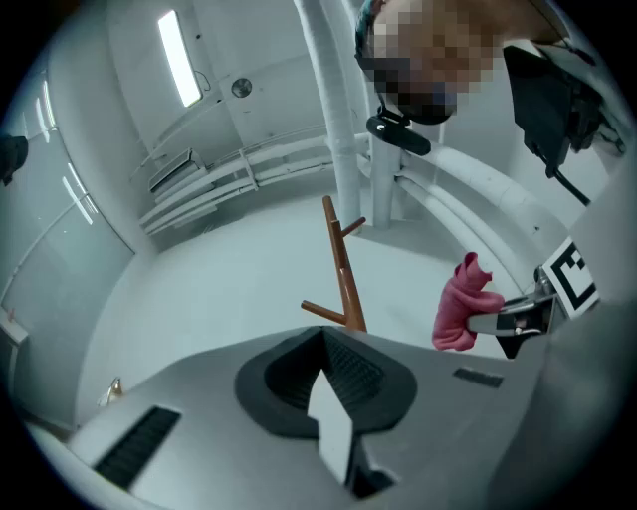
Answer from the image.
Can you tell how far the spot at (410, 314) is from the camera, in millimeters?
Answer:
564
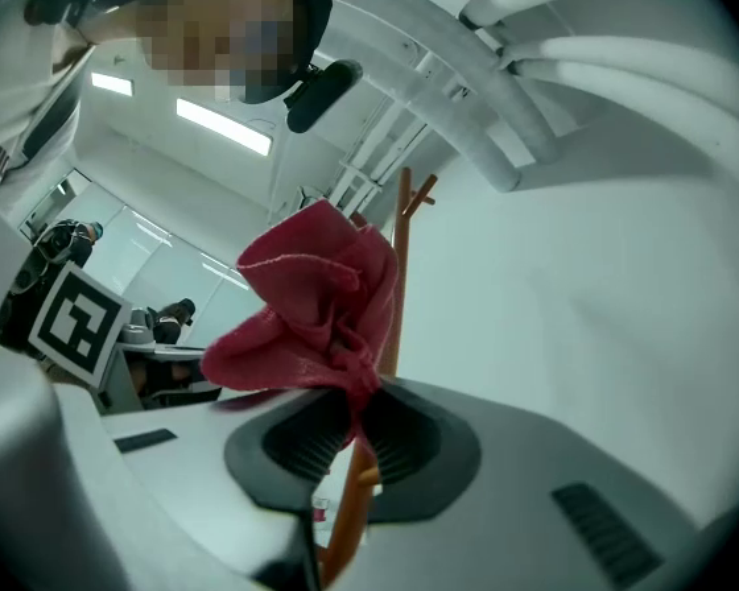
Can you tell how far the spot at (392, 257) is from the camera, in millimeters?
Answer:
104
